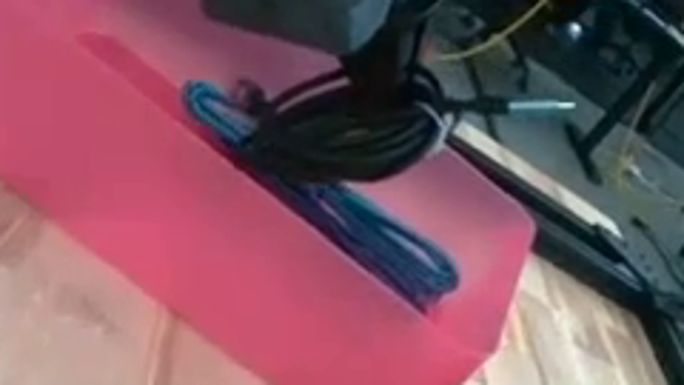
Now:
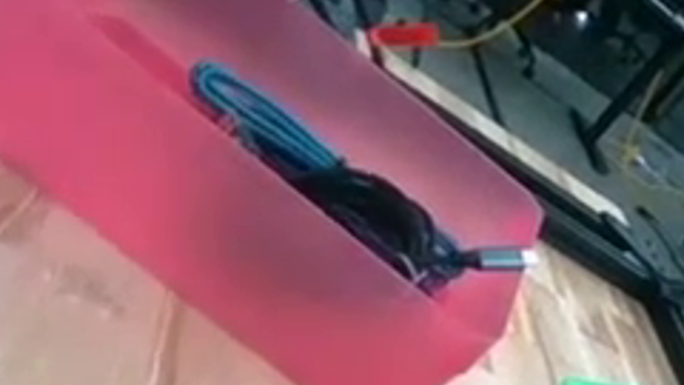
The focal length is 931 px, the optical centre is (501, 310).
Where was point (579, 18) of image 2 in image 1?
[573, 29]
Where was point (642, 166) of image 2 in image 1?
[636, 177]
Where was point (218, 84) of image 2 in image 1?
[209, 102]
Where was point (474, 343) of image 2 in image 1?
[468, 357]
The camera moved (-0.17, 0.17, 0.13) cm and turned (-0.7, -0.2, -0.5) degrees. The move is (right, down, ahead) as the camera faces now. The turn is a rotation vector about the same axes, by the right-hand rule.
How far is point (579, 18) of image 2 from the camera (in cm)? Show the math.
Match in image 1: (573, 29)
Lens distortion: small
Without the rotation = (573, 29) rotated by (0.7, 0.2, 0.5) degrees = (579, 17)
Shift in y = 17 - 18 = -1 px, too small to triangulate
Depth ≈ 400.3 cm
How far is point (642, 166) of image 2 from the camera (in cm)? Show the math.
Match in image 1: (636, 177)
Lens distortion: small
Without the rotation = (636, 177) rotated by (0.7, 0.2, 0.5) degrees = (641, 167)
Shift in x = 641 - 642 = -1 px, too small to triangulate
Depth ≈ 429.9 cm
